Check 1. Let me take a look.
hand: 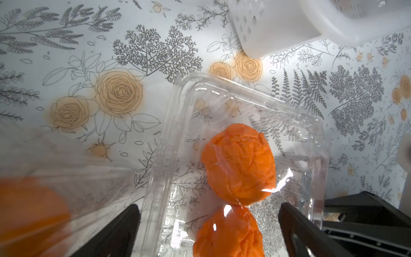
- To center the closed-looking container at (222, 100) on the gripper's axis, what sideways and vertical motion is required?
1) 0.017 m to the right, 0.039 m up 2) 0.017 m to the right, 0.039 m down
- 1
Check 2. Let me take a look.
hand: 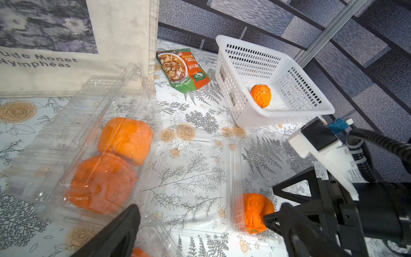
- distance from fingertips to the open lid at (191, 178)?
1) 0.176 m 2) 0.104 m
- 1
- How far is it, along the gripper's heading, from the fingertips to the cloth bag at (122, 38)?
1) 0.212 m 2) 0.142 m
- 1
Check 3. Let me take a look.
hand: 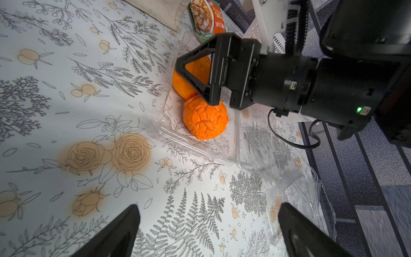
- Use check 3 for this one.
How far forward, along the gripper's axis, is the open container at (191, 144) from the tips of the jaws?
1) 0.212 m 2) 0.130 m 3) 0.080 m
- 2
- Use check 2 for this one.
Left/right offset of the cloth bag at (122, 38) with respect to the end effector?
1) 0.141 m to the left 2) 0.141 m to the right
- 1
